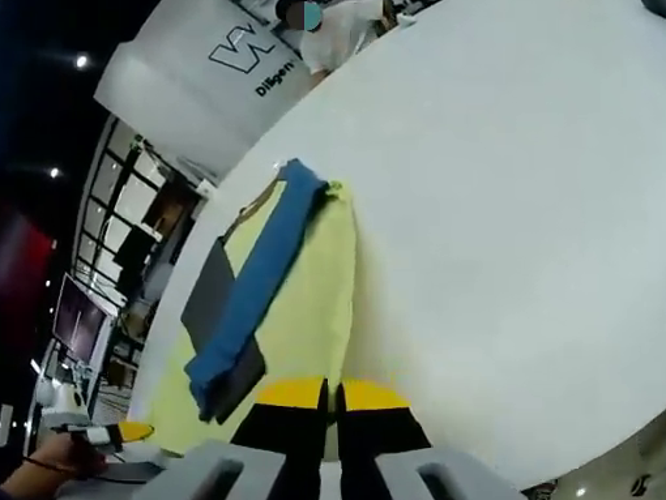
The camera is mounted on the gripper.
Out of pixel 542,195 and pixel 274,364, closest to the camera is pixel 542,195.
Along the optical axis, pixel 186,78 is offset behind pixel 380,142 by 1.883 meters.
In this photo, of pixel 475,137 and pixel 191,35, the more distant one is pixel 191,35.
